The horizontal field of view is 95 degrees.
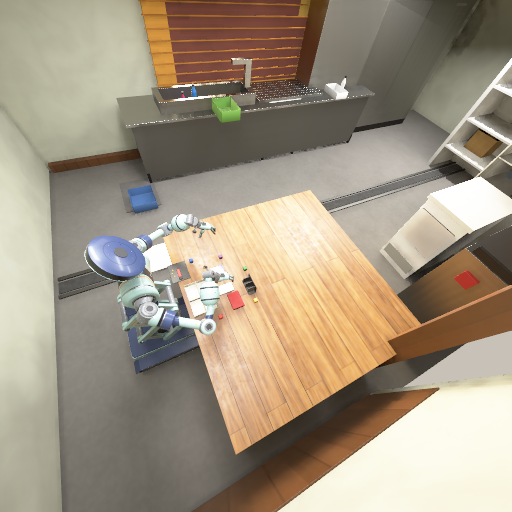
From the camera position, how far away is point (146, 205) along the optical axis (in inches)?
119.52

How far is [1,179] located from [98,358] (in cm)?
191.7

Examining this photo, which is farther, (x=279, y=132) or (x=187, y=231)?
(x=279, y=132)

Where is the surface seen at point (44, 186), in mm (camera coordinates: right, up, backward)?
(-2759, 906, -3046)

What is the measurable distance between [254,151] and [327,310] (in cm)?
294.3

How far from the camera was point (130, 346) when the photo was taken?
202.6 centimetres

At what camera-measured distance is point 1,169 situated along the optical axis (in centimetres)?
225.5

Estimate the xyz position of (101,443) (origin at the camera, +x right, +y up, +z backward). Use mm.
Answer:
(-1201, -1458, -1816)

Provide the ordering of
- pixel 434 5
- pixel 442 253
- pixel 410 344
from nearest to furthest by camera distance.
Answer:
pixel 410 344 < pixel 442 253 < pixel 434 5

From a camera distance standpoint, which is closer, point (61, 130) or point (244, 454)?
point (244, 454)

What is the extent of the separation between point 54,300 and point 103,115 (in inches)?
96.83

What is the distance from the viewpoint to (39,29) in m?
2.349

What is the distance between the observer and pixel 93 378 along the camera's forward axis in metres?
2.043

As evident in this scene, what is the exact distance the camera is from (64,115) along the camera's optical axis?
295.9 cm

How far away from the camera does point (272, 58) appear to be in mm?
3417

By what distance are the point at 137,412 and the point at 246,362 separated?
117.0 centimetres

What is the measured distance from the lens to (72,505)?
1624 mm

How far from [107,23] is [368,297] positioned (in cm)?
384.3

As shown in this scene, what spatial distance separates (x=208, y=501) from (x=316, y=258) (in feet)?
6.519

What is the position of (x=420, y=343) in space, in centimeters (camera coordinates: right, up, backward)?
(103.0, -54.8, -146.2)

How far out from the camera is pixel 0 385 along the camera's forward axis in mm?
1472

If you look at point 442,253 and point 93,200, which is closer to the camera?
point 442,253

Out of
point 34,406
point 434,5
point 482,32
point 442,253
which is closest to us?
point 34,406
